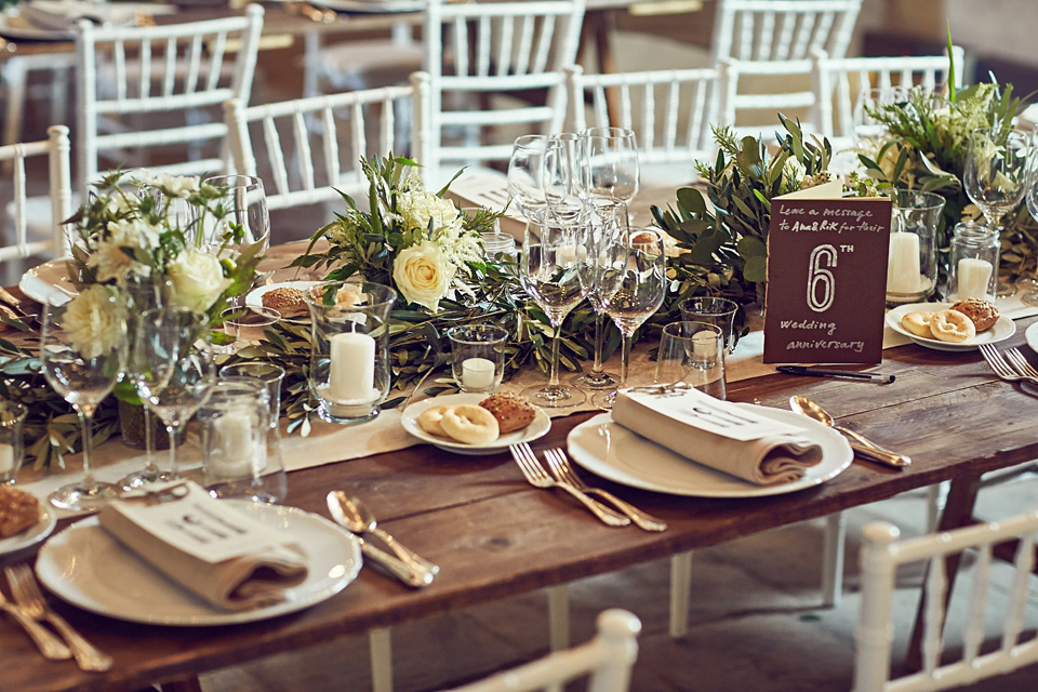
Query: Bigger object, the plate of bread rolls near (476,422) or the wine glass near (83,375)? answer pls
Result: The wine glass.
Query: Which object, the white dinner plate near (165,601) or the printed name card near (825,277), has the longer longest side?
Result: The white dinner plate.
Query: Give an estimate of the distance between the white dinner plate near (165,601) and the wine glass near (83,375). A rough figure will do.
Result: 0.3 meters.
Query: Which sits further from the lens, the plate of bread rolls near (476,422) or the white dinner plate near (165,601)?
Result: The plate of bread rolls.
